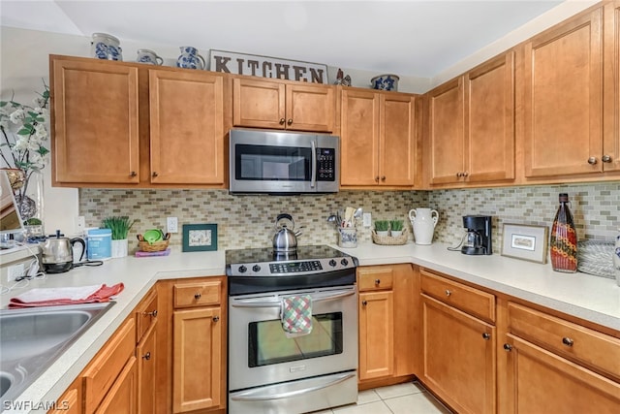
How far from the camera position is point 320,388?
188 cm

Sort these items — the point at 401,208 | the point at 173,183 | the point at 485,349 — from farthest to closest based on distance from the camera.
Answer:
the point at 401,208, the point at 173,183, the point at 485,349

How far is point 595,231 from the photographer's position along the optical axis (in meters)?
1.61

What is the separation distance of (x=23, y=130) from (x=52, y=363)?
1.68m

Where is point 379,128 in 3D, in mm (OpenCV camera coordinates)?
(531, -602, 2363)

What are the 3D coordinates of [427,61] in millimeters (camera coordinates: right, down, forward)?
(969, -1197, 2537)

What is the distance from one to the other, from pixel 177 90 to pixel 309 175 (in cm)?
100

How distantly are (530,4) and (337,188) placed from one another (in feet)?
5.08

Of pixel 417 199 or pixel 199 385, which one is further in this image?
pixel 417 199

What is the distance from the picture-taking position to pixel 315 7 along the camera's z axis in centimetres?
179

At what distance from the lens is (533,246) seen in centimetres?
187

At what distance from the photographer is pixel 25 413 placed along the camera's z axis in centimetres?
59

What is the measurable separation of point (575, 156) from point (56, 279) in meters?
2.51

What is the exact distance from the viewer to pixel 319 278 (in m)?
1.90

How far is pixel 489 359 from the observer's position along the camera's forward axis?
1.53m

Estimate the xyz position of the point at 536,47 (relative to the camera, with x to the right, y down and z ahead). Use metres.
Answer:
(1.16, -0.81, 1.58)

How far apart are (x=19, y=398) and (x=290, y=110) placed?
6.30ft

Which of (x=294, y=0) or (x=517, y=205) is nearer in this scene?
(x=294, y=0)

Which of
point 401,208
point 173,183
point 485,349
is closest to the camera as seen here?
point 485,349

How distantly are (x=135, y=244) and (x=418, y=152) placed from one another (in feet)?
7.39

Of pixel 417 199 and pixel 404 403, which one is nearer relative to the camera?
pixel 404 403

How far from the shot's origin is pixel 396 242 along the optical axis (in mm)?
2508

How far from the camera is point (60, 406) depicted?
718mm
